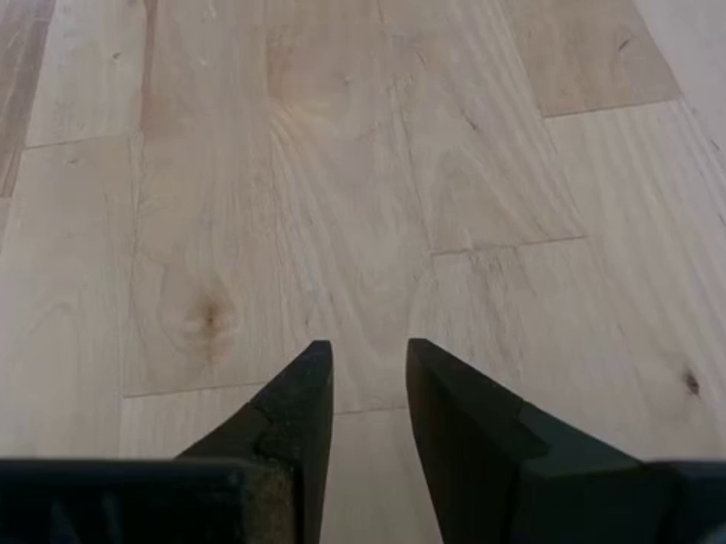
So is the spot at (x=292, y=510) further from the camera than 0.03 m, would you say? Yes
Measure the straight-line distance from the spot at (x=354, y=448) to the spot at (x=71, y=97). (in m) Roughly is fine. Around 0.17 m
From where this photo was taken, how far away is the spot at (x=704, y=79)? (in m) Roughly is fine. Around 0.18 m
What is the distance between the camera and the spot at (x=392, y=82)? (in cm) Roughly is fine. Around 18 cm
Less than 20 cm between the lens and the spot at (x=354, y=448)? Yes
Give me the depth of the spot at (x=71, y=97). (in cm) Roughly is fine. Around 18 cm
